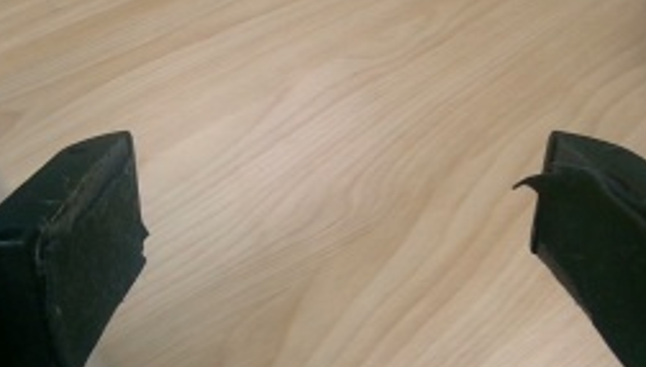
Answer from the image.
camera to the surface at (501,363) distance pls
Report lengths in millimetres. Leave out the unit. 275
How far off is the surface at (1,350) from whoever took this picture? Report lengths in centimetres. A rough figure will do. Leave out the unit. 7
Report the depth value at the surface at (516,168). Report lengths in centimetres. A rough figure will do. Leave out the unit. 33
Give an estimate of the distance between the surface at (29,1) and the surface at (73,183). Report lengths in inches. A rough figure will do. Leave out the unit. 12
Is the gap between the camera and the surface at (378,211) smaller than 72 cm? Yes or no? Yes.
